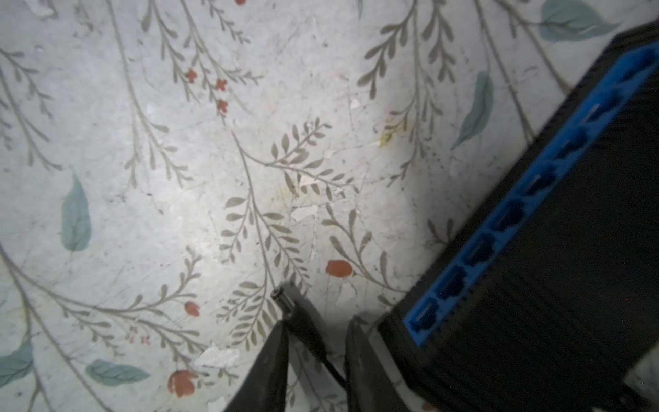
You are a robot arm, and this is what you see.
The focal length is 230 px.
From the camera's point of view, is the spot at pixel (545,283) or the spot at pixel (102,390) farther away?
the spot at pixel (102,390)

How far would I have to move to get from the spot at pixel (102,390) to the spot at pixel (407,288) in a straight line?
13.3 cm

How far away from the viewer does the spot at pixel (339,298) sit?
9.7 cm

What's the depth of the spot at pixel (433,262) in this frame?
9.7 cm

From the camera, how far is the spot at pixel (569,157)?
7.4 cm

